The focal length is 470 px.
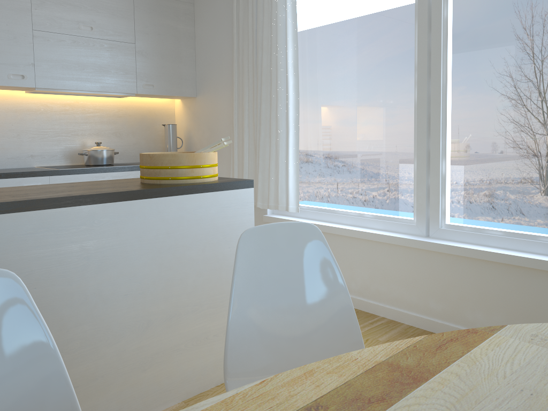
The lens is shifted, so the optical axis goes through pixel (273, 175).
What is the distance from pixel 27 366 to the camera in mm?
943

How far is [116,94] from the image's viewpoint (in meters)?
3.91

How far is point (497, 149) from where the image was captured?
2542 mm

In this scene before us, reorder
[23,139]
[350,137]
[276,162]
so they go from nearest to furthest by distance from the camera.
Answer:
[350,137] → [276,162] → [23,139]

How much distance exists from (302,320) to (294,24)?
8.37 feet

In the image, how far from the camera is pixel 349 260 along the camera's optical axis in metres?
3.21

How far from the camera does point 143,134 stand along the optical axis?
450cm

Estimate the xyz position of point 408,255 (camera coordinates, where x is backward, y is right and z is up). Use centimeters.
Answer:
(-288, 82, -49)

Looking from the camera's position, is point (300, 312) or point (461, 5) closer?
point (300, 312)

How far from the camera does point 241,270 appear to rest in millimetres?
1298

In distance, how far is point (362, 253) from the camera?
10.3 feet

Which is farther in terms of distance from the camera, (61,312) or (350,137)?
(350,137)

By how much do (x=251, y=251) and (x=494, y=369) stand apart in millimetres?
680

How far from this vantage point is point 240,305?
4.19ft

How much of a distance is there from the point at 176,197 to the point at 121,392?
80cm

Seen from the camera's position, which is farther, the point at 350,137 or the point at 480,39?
the point at 350,137

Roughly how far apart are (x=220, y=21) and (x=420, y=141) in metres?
2.15

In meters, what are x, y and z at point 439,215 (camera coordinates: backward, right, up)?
(-2.78, 0.97, -0.24)

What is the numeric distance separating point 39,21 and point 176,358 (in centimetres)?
272

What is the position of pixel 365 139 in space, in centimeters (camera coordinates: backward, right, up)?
(-317, 61, 24)

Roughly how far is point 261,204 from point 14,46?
2.10 meters

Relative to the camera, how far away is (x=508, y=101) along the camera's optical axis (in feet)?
8.17

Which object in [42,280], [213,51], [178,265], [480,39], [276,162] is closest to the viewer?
[42,280]
